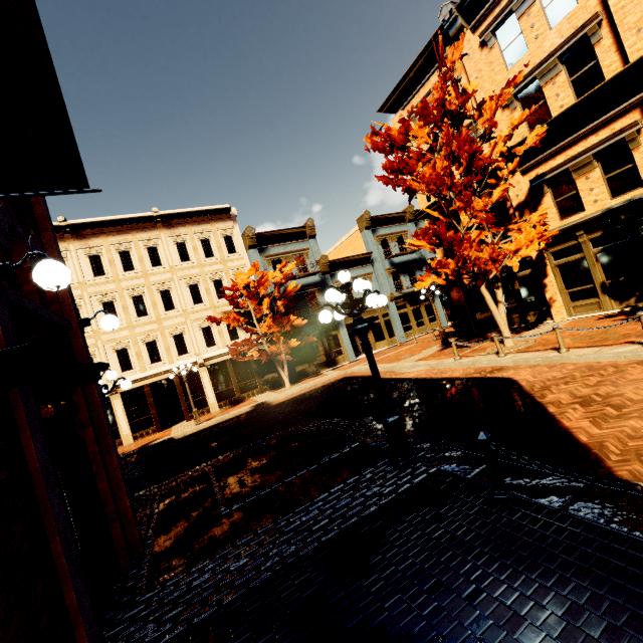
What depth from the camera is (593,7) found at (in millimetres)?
11258

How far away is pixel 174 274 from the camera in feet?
69.4

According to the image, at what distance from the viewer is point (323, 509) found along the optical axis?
516cm

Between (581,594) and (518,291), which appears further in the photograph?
(518,291)

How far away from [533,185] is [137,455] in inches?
864

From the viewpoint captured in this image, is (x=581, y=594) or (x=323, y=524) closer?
(x=581, y=594)

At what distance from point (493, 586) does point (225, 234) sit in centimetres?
2351

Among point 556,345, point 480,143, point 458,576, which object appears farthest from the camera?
point 480,143

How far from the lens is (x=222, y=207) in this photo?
74.1ft

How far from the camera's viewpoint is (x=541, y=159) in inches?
543

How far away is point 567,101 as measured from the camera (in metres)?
12.6

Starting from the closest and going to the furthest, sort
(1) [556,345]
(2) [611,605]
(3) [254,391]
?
(2) [611,605] < (1) [556,345] < (3) [254,391]

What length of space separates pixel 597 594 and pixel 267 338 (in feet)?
63.5

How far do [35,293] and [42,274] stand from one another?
82.2 inches

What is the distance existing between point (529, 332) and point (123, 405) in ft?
71.7

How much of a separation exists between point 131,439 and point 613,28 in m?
28.1

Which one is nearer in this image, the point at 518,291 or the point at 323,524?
the point at 323,524

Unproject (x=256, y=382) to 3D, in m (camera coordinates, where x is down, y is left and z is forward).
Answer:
(4.22, 4.50, 22.34)

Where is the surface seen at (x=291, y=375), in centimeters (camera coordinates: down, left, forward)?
(378, 209, 2262)

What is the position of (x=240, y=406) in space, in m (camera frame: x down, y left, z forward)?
(5.22, 4.97, 19.77)

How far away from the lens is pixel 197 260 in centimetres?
2189

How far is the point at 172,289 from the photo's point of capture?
2112 centimetres

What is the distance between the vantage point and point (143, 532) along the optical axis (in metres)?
6.39
